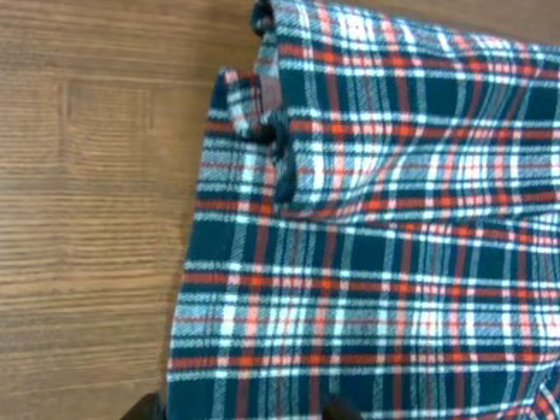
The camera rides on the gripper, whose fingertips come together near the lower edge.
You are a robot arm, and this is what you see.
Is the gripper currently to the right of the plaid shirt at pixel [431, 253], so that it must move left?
No.

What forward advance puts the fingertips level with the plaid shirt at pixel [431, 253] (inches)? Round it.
Around 6 inches to go.

